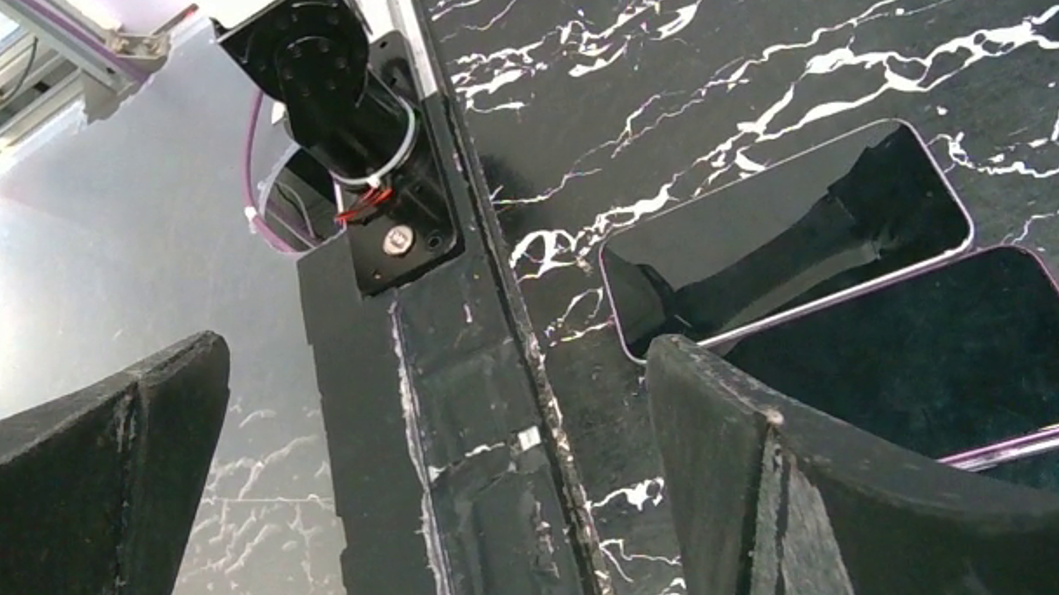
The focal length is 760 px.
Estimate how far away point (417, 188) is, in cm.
45.4
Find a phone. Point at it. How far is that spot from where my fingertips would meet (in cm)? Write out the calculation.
Where the fingertips would meet: pixel (433, 349), depth ≈ 14.9 cm
Phone: pixel (843, 218), depth ≈ 31.7 cm
Ahead = object depth − fingertip depth = 31.7 − 14.9 = 16.8 cm
Right of the fingertips ≈ 16.4 cm
Down from the fingertips ≈ -3.5 cm
Total distance = √(ahead² + right² + down²) = √(16.8² + 16.4² + (-3.5)²) = 23.7 cm
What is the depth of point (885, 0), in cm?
36.2
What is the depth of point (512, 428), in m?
0.363
